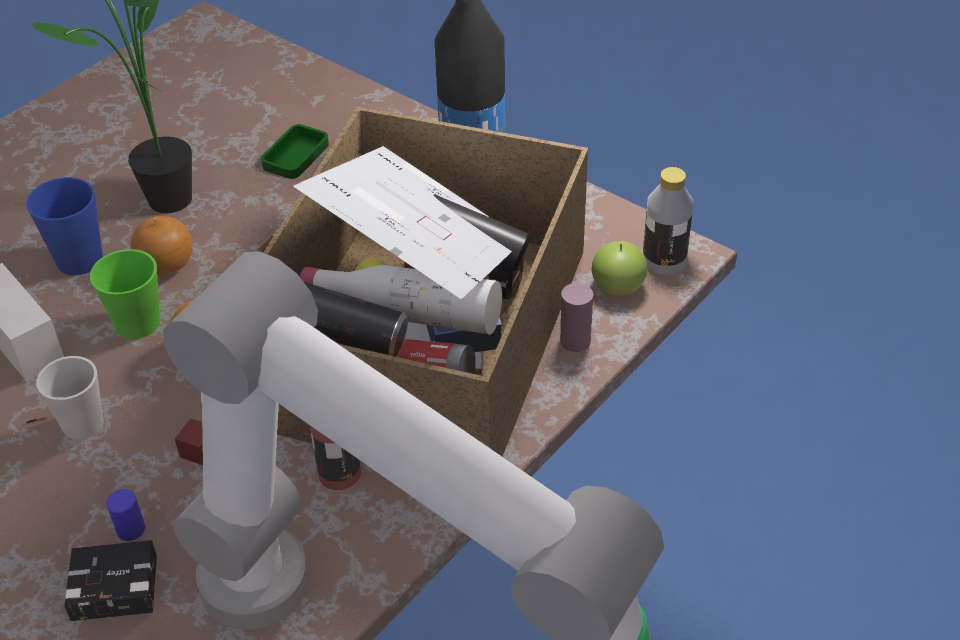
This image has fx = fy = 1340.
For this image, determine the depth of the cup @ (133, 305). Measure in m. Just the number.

1.59

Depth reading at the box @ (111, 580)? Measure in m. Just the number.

1.36

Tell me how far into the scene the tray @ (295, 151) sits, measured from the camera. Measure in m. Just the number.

1.89

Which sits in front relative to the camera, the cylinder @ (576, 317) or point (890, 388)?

cylinder @ (576, 317)

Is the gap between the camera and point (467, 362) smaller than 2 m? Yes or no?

yes

